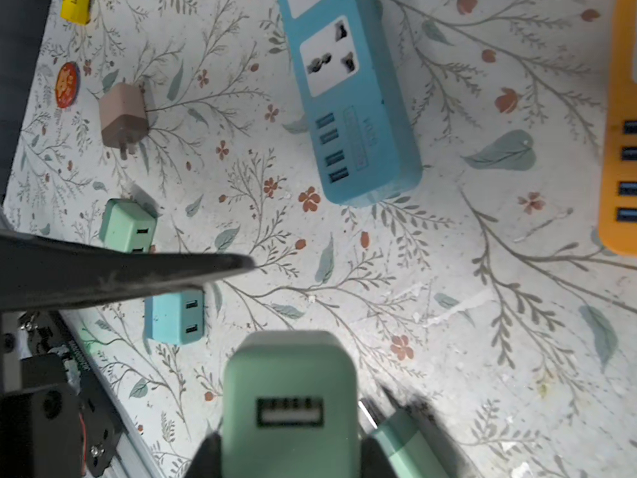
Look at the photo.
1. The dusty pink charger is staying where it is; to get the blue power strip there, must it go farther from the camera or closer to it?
Farther.
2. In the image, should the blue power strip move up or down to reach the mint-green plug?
Down.
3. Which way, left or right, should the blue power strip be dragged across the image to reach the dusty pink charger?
Left.
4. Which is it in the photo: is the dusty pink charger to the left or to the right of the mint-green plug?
Left.
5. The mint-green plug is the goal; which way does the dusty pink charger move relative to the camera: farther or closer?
Closer.
